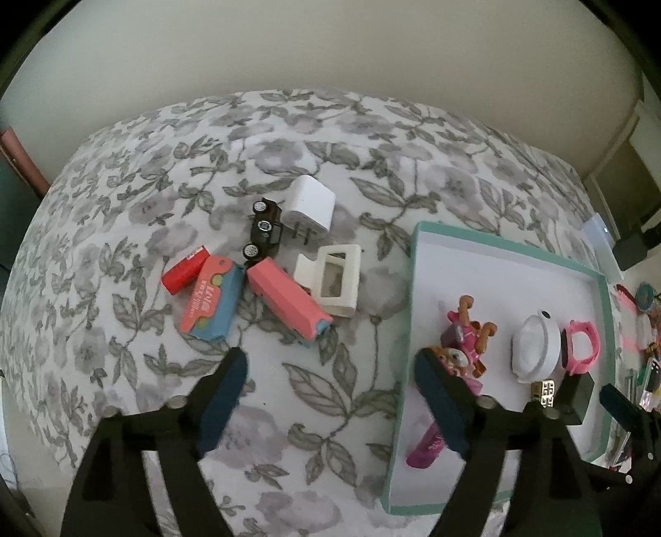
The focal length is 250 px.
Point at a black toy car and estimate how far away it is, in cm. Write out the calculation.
Position in the image: (265, 231)
Endpoints: (250, 231), (281, 238)
Apparent span = √((281 - 250)² + (238 - 231)²) = 32 px
Actual span ≈ 2.6 cm
Distance = focal length · actual span / apparent span = 250 · 2.6 / 32 = 20.3 cm
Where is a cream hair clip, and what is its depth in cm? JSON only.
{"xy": [331, 281], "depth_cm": 18.7}
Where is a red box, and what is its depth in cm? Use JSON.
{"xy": [185, 275], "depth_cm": 19.5}
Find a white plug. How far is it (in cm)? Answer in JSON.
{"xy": [310, 205], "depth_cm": 20.1}
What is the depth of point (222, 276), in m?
0.194
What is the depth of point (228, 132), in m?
0.297
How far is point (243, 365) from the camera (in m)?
0.100
